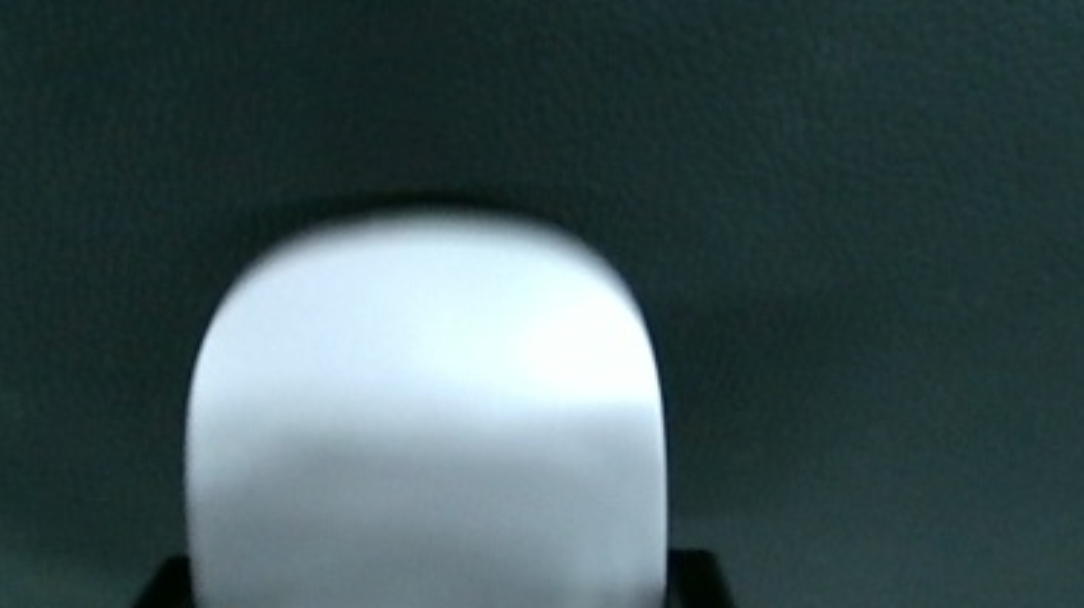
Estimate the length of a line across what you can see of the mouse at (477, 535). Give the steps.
Actual size ≈ 6.1 cm
Edge pixels: (186, 535), (665, 535)
Apparent size = 665 − 186 = 479 px
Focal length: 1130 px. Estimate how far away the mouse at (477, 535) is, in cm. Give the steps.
Depth = focal length × actual size / apparent size = 1130 × 6.1 / 479 = 14.4 cm
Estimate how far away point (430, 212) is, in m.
0.15
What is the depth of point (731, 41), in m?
0.14
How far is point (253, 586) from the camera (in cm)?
14.2
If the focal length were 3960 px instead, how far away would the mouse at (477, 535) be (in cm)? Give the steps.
Depth = focal length × actual size / apparent size = 3960 × 6.1 / 479 = 50.4 cm
